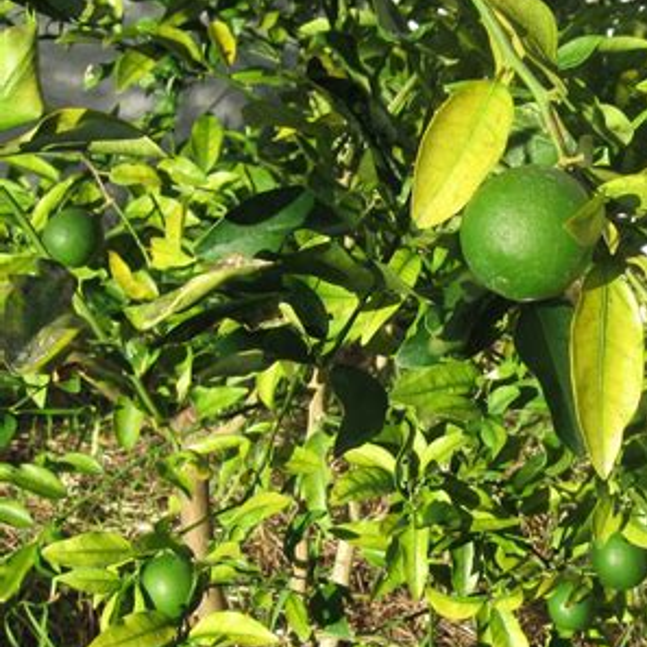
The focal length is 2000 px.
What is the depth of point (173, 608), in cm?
121.3
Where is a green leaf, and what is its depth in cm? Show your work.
Location: (606, 362)
Edges: (604, 475), (608, 266)
Apparent size = √((608 − 604)² + (475 − 266)²) = 209 px
True size ≈ 8.8 cm
Distance = focal length × true size / apparent size = 2000 × 8.8 / 209 = 84.2 cm
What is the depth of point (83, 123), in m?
0.923
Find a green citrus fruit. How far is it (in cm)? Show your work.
Location: (523, 234)
Edges: (517, 299), (532, 166)
Apparent size = √((532 − 517)² + (299 − 166)²) = 134 px
True size ≈ 5.7 cm
Distance = focal length × true size / apparent size = 2000 × 5.7 / 134 = 85.1 cm
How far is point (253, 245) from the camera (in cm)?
101.1
